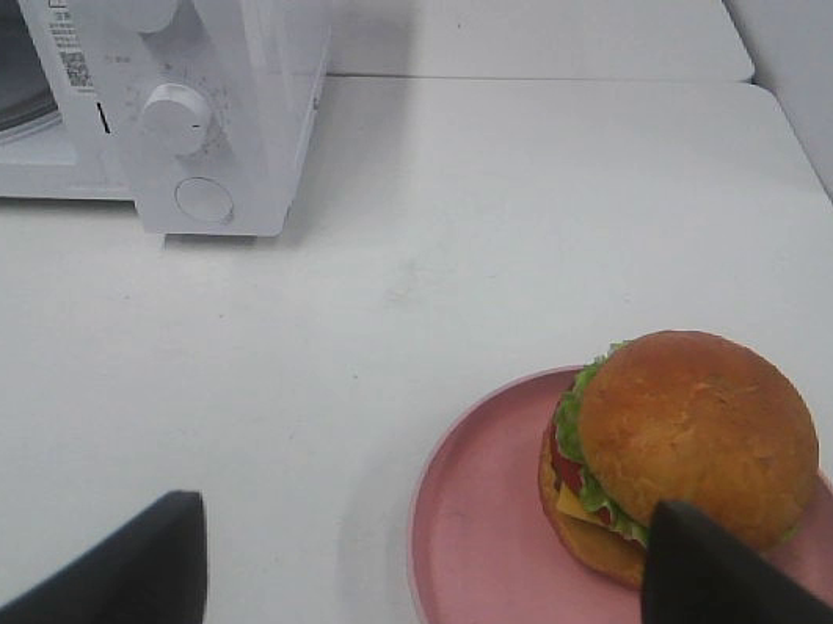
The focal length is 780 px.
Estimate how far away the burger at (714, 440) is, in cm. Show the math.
True size ≈ 12.2 cm
Edges: (540, 489), (809, 414)
Apparent size = √((809 − 540)² + (489 − 414)²) = 279 px
Depth = focal length × true size ÷ apparent size = 780 × 12.2 ÷ 279 = 34.1 cm
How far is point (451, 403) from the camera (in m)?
0.450
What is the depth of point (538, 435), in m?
0.418
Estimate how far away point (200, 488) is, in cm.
41.2
